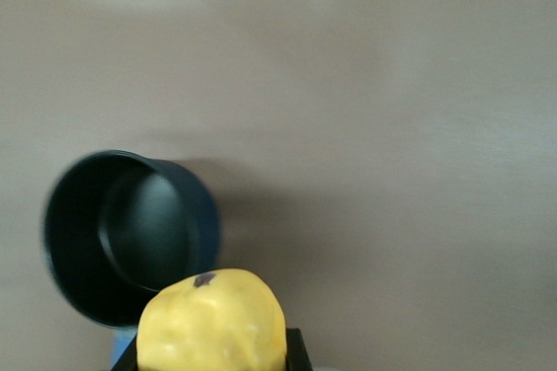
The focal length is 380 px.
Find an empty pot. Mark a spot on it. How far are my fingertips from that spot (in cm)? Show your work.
Where the fingertips would meet: at (218, 347), depth ≈ 16.4 cm
Empty pot: at (122, 236), depth ≈ 45.2 cm
Forward = object depth - fingertip depth = 45.2 - 16.4 = 28.8 cm
Right of the fingertips ≈ -13.2 cm
Down from the fingertips ≈ -2.7 cm
Straight-line distance = √(forward² + right² + down²) = √(28.8² + (-13.2)² + (-2.7)²) = 31.8 cm
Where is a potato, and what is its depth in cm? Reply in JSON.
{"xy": [210, 354], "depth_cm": 11.7}
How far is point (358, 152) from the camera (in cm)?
36.1
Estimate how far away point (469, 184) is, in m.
0.334
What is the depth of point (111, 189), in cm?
44.6
